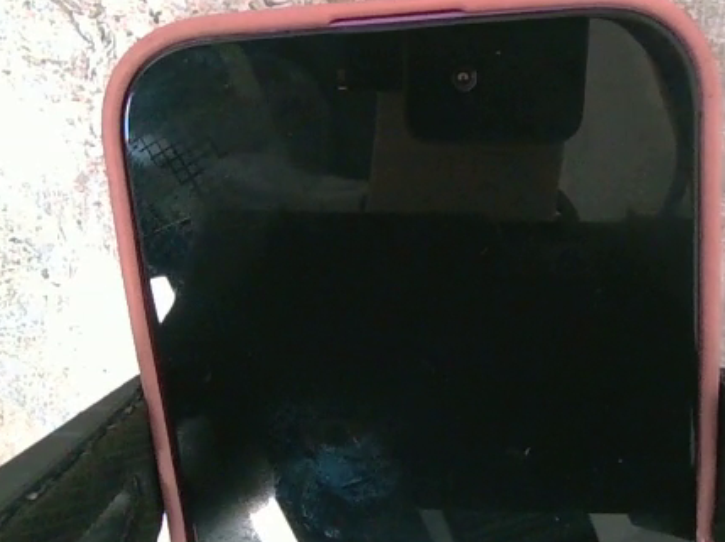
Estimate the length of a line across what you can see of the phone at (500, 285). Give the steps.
True size: about 7.5 cm
Edges: (125, 285), (719, 285)
Apparent size = 719 - 125 = 594 px
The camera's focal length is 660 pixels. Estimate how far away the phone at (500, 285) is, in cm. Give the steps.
Distance from the camera = focal length * true size / apparent size = 660 * 7.5 / 594 = 8.3 cm
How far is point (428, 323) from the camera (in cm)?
8.4
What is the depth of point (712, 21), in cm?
8.6
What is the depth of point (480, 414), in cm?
8.6
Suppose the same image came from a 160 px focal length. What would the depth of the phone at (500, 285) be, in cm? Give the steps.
Distance from the camera = focal length * true size / apparent size = 160 * 7.5 / 594 = 2.0 cm
